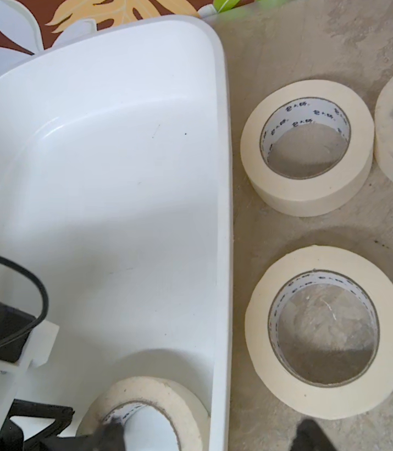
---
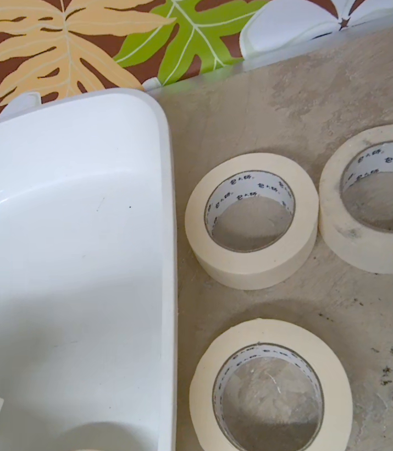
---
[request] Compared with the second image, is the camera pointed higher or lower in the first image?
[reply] Lower
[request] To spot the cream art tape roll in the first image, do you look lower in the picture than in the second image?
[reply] No
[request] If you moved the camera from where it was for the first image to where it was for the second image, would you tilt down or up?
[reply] Up
